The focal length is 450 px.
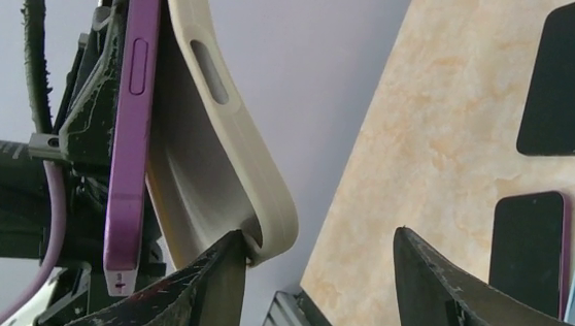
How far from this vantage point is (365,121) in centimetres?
69.4

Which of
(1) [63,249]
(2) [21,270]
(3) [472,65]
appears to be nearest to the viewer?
(1) [63,249]

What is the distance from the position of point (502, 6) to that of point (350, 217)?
33.4cm

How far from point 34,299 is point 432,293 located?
0.332 metres

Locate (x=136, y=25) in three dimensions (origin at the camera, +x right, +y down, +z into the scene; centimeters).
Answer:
(-4.0, -3.7, 12.4)

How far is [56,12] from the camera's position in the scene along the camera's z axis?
23.93 inches

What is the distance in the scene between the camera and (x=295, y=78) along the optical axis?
0.720 meters

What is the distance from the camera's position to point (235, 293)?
0.420ft

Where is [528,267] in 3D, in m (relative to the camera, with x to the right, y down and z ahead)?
(0.197, 0.085, 0.343)

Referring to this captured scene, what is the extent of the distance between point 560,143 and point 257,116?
0.455 m

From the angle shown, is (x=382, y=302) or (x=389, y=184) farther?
(x=389, y=184)

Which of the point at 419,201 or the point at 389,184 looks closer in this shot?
the point at 419,201

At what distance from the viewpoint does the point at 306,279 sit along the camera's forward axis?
697 mm

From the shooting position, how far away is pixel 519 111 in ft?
1.363

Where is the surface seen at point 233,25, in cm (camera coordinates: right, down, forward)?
(-7.8, -20.4, 67.7)

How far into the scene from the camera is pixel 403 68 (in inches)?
25.29

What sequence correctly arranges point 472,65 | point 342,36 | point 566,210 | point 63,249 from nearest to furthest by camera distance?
point 63,249 < point 566,210 < point 472,65 < point 342,36

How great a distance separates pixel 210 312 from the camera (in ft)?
0.332

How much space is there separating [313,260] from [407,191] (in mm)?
224

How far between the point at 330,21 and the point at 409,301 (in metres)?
0.658

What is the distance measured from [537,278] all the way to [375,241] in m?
0.246

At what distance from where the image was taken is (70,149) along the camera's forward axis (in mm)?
203

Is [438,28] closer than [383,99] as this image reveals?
Yes
